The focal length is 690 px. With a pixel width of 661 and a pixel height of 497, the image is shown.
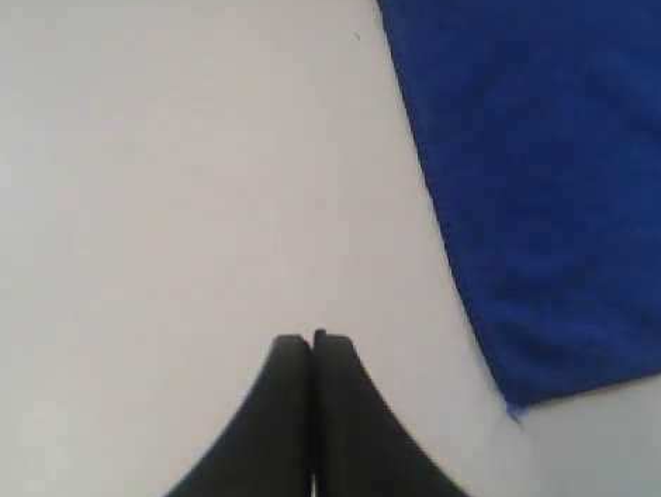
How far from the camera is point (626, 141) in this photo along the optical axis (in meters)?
0.366

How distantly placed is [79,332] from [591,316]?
23.8cm

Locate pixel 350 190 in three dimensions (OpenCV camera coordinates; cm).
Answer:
(1.0, -2.9, 35.2)

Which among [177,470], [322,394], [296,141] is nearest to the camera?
[322,394]

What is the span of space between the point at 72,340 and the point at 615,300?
25.3cm

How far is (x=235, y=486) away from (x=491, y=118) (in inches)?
12.69

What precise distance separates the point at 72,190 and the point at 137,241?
0.147 feet

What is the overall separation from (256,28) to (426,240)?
15.6 cm

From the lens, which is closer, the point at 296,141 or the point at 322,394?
the point at 322,394

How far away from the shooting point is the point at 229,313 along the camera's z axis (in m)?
0.326

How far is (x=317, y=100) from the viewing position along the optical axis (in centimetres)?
37.0

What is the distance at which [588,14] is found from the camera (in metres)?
0.389

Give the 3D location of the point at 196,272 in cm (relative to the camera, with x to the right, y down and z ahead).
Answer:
(-6.5, 1.1, 33.2)

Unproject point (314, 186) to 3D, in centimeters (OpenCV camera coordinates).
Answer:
(-0.8, -3.2, 35.2)

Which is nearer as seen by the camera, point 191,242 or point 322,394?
point 322,394

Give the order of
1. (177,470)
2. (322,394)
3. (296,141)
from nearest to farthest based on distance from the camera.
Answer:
1. (322,394)
2. (177,470)
3. (296,141)

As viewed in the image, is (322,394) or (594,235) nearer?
(322,394)

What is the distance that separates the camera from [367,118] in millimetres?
368

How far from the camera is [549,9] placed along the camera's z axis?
391 millimetres

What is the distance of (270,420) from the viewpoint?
89mm

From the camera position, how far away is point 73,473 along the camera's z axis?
0.299m

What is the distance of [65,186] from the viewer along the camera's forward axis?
0.345 metres

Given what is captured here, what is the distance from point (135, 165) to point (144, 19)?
0.311 feet
